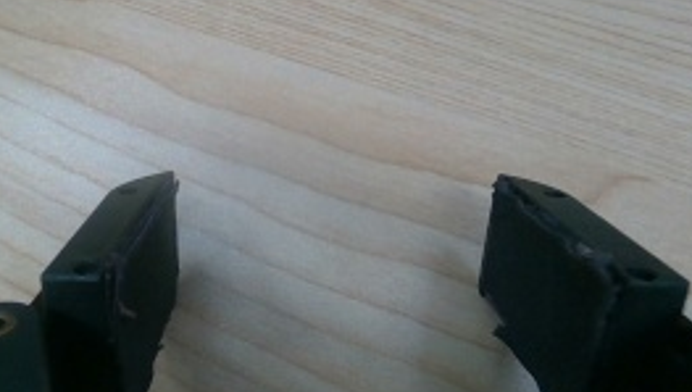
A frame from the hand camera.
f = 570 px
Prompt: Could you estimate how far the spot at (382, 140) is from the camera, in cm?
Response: ~12.9 cm

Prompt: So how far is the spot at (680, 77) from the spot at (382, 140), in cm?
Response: ~7.6 cm

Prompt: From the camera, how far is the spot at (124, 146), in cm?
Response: ~12.1 cm

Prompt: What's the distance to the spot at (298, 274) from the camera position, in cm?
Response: ~11.1 cm

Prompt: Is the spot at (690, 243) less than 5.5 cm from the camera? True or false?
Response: false

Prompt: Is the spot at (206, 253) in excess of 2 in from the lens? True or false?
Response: true

